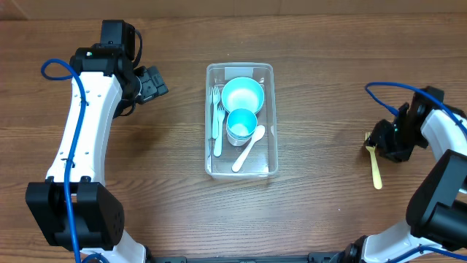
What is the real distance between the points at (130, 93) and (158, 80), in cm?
8.9
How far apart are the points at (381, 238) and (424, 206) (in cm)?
18.0
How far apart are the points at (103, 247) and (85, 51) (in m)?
0.30
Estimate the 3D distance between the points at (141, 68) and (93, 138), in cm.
29.0
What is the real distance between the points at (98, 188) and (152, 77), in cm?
36.5
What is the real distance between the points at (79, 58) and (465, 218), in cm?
61.3
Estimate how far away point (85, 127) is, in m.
0.46
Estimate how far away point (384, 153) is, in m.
0.82
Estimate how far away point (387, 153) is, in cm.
81.8
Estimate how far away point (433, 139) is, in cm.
59.0
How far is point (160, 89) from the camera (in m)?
0.73
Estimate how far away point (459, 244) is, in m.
0.48
